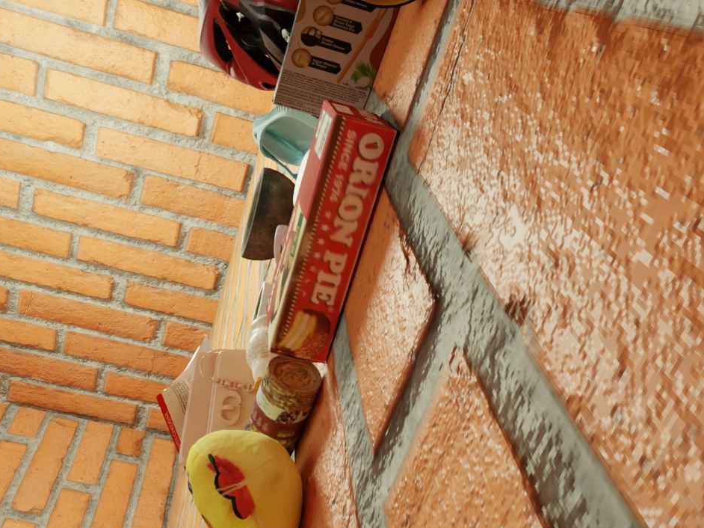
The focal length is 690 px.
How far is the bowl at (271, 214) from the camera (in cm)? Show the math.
Opposite edges: (280, 172), (257, 260)
True size ≈ 15.8 cm
Size in pixels = √((280 − 257)² + (260 − 172)²) = 91 px
Depth = focal length × true size ÷ size in pixels = 690 × 15.8 ÷ 91 = 119.8 cm
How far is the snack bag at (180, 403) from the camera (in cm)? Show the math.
Opposite edges: (208, 338), (179, 459)
True size ≈ 17.4 cm
Size in pixels = √((208 − 179)² + (459 − 338)²) = 124 px
Depth = focal length × true size ÷ size in pixels = 690 × 17.4 ÷ 124 = 96.8 cm
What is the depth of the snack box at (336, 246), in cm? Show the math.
Opposite edges: (363, 109), (288, 356)
True size ≈ 25.4 cm
Size in pixels = √((363 − 288)² + (356 − 109)²) = 258 px
Depth = focal length × true size ÷ size in pixels = 690 × 25.4 ÷ 258 = 67.9 cm
